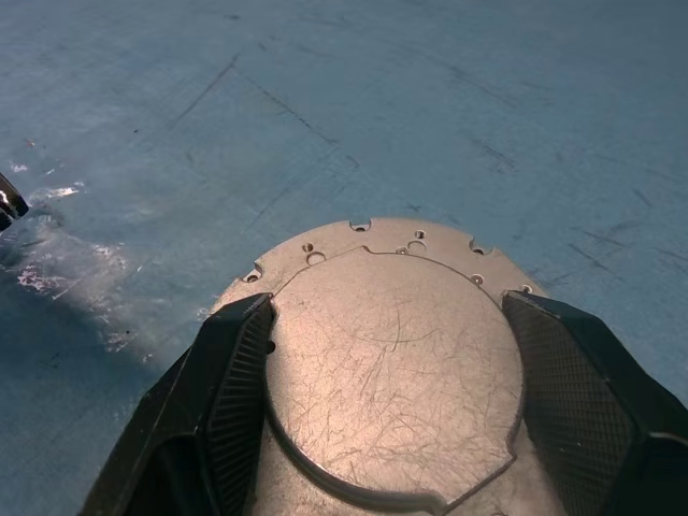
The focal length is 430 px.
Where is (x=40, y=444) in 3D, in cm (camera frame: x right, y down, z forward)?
(-9.0, 5.7, 12.7)

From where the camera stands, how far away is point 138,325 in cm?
15.2

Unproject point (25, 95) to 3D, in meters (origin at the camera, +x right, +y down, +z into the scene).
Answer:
(-0.176, -0.091, 0.238)

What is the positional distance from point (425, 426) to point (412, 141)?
152 millimetres

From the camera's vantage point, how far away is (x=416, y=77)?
0.760ft

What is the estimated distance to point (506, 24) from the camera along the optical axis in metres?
0.258

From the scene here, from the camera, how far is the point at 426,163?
194mm

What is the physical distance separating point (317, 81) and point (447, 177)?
0.097m

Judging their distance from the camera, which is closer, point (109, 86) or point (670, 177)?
point (670, 177)

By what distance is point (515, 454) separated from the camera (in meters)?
0.079

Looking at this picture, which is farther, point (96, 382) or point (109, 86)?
point (109, 86)

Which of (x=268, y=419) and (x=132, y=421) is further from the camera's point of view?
(x=268, y=419)

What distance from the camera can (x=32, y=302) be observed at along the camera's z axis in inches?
6.25

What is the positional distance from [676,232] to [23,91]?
332mm

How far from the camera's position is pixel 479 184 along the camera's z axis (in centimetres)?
18.6

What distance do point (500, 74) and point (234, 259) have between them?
0.176m

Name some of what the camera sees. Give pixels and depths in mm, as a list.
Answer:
- lid (392, 371): 89 mm

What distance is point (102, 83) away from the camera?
0.791 ft
